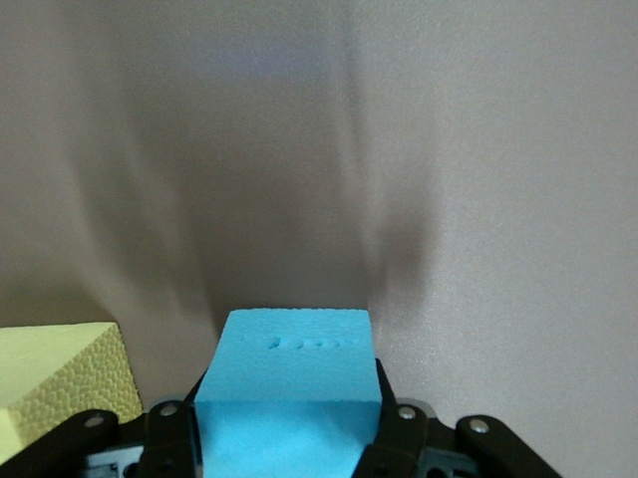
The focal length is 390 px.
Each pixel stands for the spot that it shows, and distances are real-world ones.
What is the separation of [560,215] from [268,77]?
0.404 ft

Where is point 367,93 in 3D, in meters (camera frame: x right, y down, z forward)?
(0.017, -0.055, 0.141)

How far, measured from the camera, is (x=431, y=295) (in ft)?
0.533

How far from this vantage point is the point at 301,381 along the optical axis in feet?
0.394

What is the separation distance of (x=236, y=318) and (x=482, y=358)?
0.108 meters

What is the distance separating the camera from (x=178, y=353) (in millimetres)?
181

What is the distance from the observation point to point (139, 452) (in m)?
0.103

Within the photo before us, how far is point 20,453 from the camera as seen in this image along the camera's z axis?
3.68 inches

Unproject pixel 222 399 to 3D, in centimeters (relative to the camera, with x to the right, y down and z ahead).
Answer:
(-2.9, 4.6, 11.3)

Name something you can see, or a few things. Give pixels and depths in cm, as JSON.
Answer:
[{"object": "light blue block", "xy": [290, 373], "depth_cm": 12.4}, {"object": "yellow block", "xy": [55, 383], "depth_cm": 14.2}]

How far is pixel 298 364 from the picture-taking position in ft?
0.420

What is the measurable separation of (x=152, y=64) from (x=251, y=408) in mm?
128

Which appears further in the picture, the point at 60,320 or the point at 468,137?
the point at 60,320

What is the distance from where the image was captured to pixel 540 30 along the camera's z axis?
0.131 metres

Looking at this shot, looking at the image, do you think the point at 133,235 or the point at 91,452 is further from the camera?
the point at 133,235

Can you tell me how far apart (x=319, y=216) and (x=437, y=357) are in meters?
0.082

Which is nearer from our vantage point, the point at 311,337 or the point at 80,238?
the point at 311,337

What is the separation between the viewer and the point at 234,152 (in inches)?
5.96
